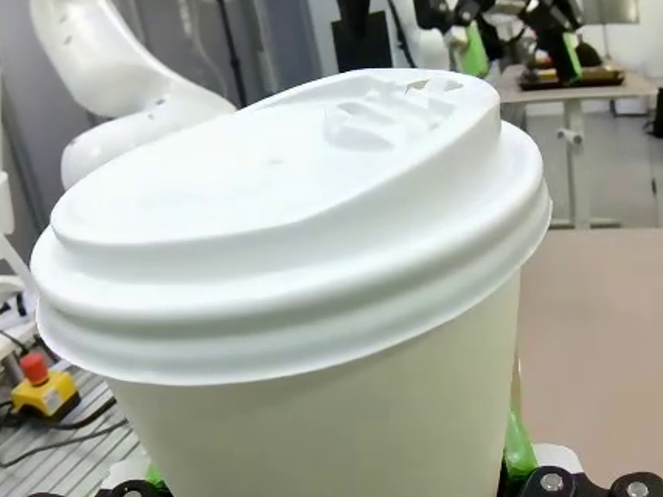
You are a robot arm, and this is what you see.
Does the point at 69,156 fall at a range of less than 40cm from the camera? No
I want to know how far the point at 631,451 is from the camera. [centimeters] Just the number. 35.0
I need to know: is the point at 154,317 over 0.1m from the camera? No
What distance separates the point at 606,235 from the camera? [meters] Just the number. 0.698
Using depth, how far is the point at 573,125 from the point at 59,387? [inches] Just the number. 70.9
